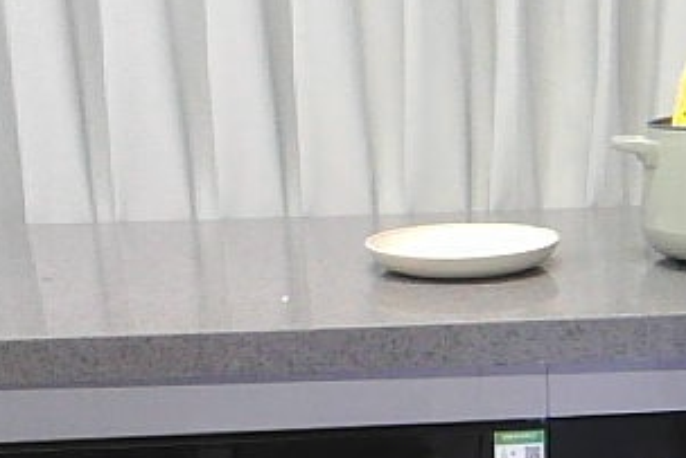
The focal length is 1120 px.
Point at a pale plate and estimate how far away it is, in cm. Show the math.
Location: (441, 262)
Edge pixels: (373, 254), (554, 247)
Size in the image = sqrt((554 - 373)**2 + (254 - 247)**2) = 181 px
Real size ~ 17.2 cm
Distance from the camera = focal length * real size / size in the image = 1120 * 17.2 / 181 = 106.4 cm
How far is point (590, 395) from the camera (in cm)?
93.8
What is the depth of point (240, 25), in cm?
143.5
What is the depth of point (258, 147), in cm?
148.0
